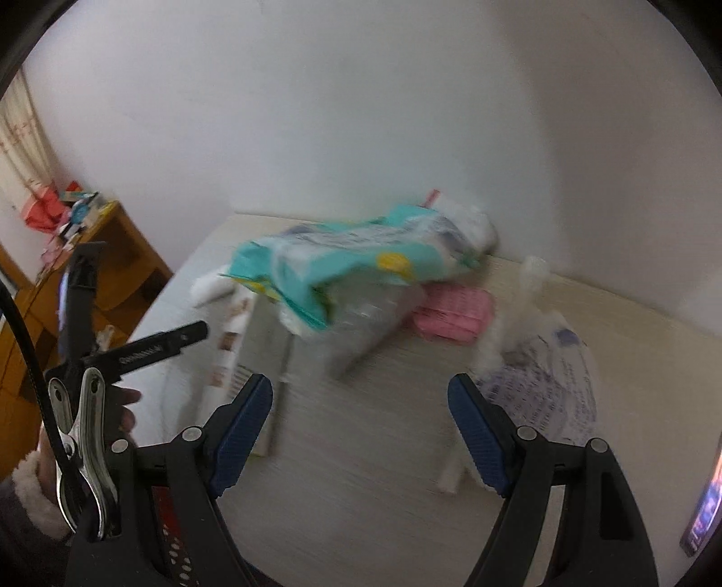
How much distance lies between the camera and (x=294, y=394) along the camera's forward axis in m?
0.231

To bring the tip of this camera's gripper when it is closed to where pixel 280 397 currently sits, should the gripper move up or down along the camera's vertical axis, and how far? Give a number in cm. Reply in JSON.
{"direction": "down", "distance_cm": 4.8}

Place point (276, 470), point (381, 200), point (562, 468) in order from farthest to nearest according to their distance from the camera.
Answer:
1. point (381, 200)
2. point (276, 470)
3. point (562, 468)

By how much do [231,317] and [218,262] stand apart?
0.455 ft

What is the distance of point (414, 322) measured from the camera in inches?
9.25

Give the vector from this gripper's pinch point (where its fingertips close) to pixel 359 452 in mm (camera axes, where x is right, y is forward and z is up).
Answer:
(-5, 60, -77)

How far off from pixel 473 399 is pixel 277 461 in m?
0.176

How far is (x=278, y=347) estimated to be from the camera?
0.244m

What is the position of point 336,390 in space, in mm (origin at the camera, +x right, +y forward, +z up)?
(-24, 226, -74)

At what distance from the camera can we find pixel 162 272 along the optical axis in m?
1.024

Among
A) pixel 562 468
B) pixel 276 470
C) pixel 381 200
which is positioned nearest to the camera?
pixel 562 468

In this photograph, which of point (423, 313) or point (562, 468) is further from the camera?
point (423, 313)

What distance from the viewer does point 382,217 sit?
0.943 ft

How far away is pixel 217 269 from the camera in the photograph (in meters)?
0.317

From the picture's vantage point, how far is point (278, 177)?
0.994ft

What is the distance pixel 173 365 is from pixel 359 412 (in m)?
0.220

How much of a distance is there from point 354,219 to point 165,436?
0.320m

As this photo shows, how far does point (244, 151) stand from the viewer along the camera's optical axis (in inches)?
11.29

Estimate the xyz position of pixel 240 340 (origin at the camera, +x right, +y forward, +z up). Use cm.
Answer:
(-10.3, 21.3, -3.1)

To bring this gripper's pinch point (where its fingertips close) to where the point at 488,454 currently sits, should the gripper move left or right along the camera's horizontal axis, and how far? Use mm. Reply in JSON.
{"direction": "right", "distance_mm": 38}

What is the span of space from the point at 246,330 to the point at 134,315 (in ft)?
5.246

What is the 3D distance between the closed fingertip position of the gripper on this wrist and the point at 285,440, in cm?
12.7

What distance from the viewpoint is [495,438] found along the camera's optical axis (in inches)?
2.80

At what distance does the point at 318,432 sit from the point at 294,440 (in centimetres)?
2.2

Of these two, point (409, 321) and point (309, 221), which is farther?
point (309, 221)

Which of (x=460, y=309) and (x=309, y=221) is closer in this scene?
(x=460, y=309)

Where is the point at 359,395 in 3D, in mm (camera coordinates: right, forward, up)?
(-4, 219, -76)
